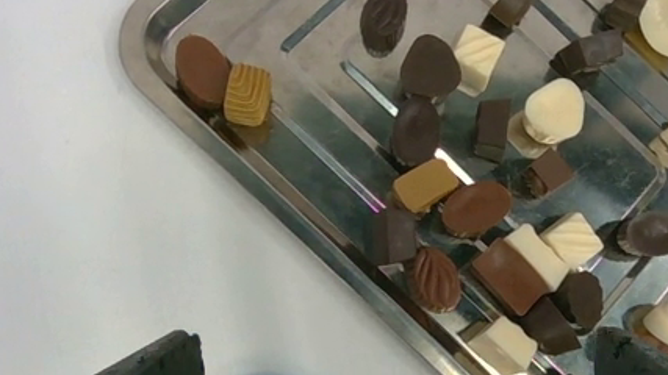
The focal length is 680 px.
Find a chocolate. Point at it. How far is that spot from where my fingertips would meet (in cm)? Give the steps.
Where the fingertips would meet: at (396, 339), depth ≈ 14.9 cm
Chocolate: at (484, 207), depth ≈ 34.0 cm
Forward = object depth - fingertip depth = 34.0 - 14.9 = 19.1 cm
Right of the fingertips ≈ 4.2 cm
Down from the fingertips ≈ -4.3 cm
Straight-line distance = sqrt(forward^2 + right^2 + down^2) = sqrt(19.1^2 + 4.2^2 + (-4.3)^2) = 20.0 cm
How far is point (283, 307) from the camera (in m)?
0.334
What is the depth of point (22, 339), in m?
0.313
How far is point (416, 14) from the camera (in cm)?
37.0
